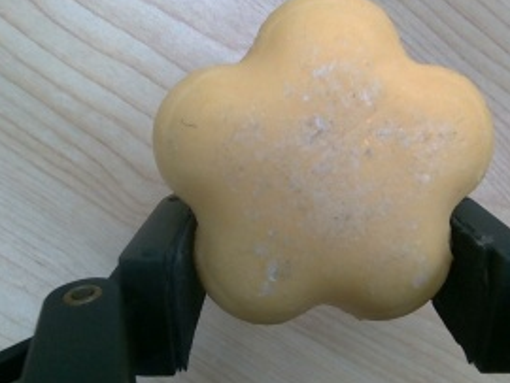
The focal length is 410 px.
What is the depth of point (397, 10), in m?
0.14
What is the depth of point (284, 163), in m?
0.06
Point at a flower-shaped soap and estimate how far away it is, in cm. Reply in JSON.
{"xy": [325, 138], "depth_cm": 6.4}
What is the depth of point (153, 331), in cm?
6.7
